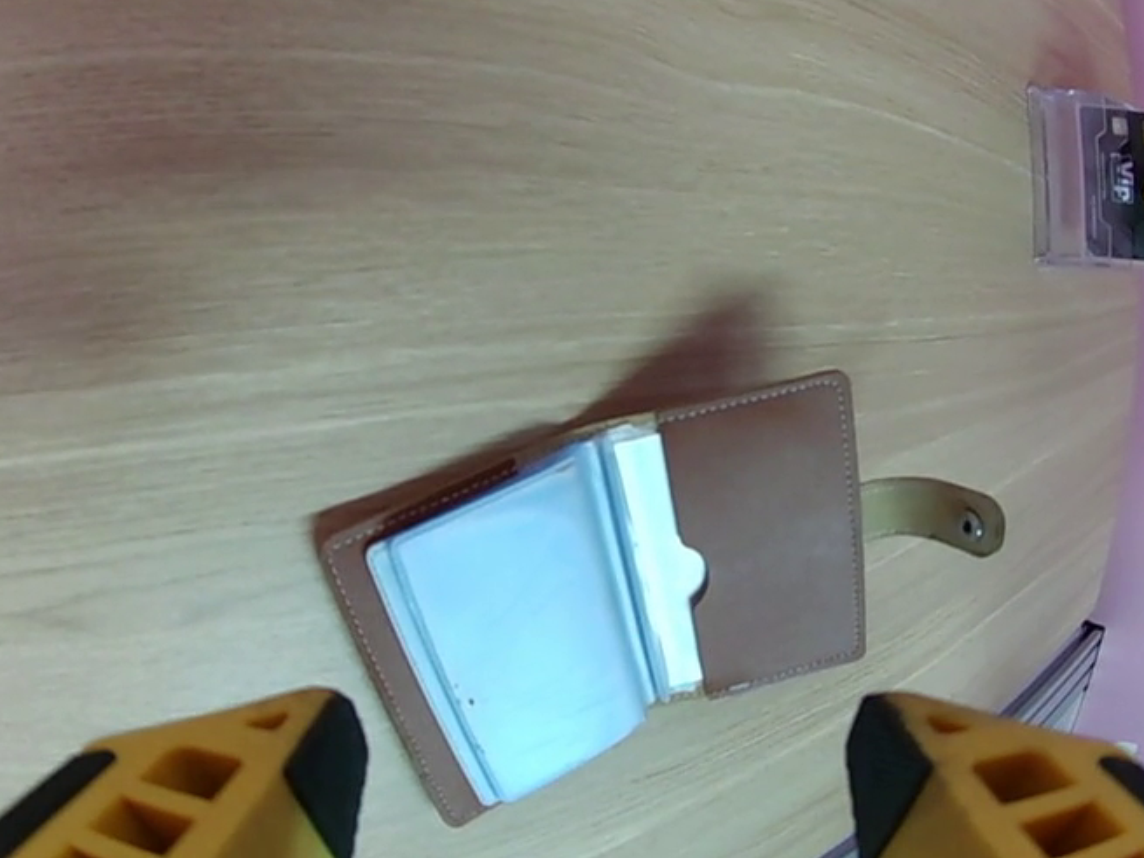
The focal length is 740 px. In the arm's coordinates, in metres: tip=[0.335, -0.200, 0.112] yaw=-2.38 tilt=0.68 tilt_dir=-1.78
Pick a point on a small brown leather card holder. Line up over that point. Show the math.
Small brown leather card holder: at (762, 546)
Going straight down, the gripper lands at: (381, 537)
Gap right in the picture ≈ 0.108 m
Gap up in the picture ≈ -0.016 m
Picture right, in the arm's axes = (cos(yaw), sin(yaw)) = (cos(-2.38), sin(-2.38)) = (-0.724, -0.690)
Picture up, in the arm's axes = (-sin(yaw), cos(yaw)) = (0.690, -0.724)
Move = gap right × picture right + gap up × picture up = 0.108 × (-0.724, -0.690) + (-0.016) × (0.690, -0.724) = (-0.089, -0.063) m
Goal = tip + move = (0.335, -0.200) + (-0.089, -0.063) = (0.246, -0.263) m
Distance to move = √((-0.089)² + (-0.063)²) = 0.109 m
Lined up to begin with (within 0.02 m)? 0.109 ≥ 0.02, so no
